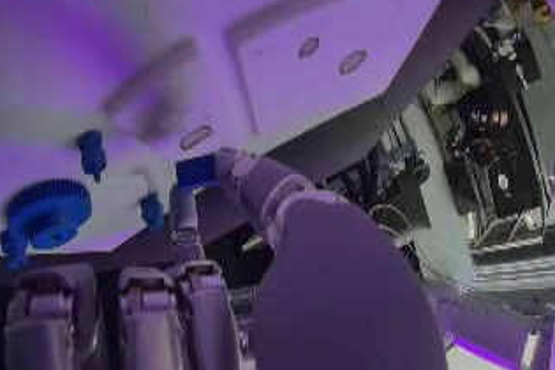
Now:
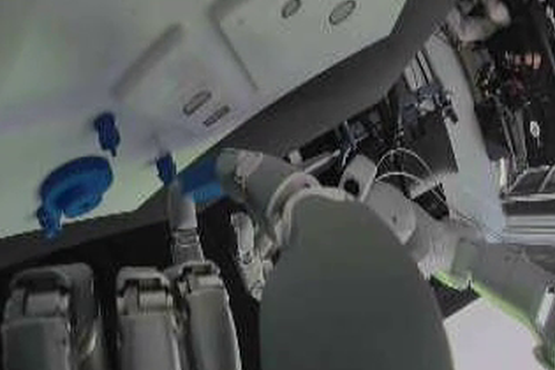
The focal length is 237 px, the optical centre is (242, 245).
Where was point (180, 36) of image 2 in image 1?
[191, 54]
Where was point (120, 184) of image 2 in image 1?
[99, 218]
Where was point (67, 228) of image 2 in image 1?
[34, 260]
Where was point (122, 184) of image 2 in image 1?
[101, 219]
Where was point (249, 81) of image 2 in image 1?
[251, 123]
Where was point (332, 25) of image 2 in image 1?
[340, 74]
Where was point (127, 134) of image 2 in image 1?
[114, 161]
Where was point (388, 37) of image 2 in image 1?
[383, 94]
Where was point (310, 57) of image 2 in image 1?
[313, 106]
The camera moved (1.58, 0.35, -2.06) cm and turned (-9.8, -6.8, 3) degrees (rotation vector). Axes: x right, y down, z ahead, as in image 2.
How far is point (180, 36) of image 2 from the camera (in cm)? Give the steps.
In image 1: (191, 54)
Lens distortion: too large to triangulate
Depth by eye: about 10.1 cm
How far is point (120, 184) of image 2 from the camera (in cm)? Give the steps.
In image 1: (99, 218)
Lens distortion: too large to triangulate
Depth by eye: about 23.3 cm
